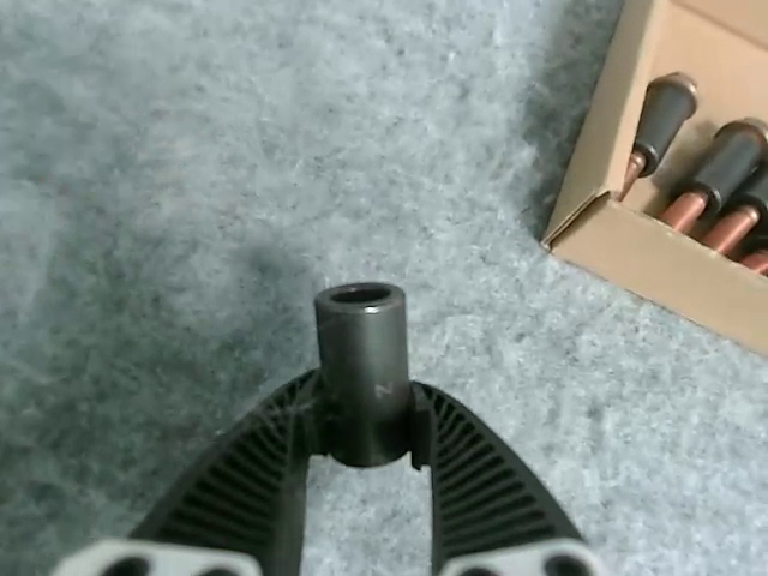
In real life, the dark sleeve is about 1.5 in long.
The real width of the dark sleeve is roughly 0.7 in.
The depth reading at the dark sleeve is 4.0 in.
